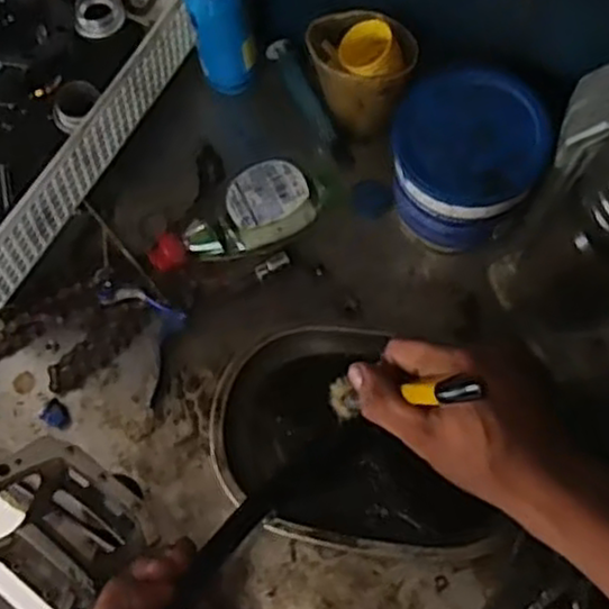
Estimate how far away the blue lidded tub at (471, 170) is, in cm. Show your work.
Endpoints: (469, 65), (469, 250)
Physical size ≈ 13.6 cm
Size in the image = 250 - 65 = 185 px
Focal length ≈ 800 px
Distance from the camera = focal length · physical size / size in the image = 800 · 13.6 / 185 = 58.8 cm
